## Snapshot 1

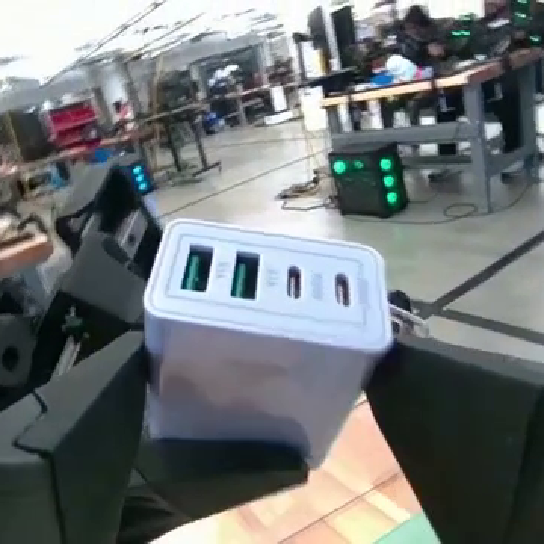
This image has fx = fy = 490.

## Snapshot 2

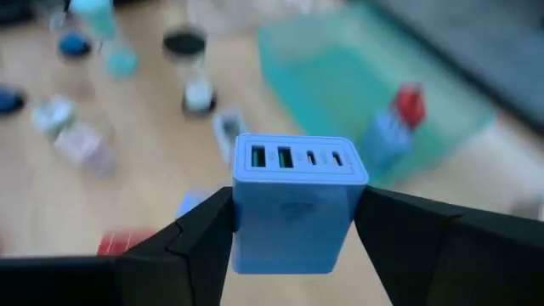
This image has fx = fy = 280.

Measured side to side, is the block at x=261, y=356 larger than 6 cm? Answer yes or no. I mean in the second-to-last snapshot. No
